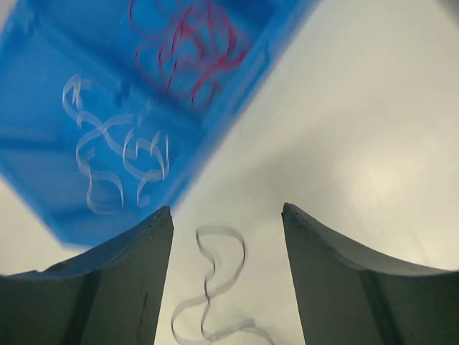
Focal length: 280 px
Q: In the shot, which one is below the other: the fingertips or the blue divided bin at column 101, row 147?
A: The fingertips.
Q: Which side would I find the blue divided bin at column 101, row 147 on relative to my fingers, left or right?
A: Left.
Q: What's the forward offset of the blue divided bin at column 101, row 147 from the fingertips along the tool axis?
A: 19.2 centimeters.
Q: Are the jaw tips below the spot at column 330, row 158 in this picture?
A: Yes.
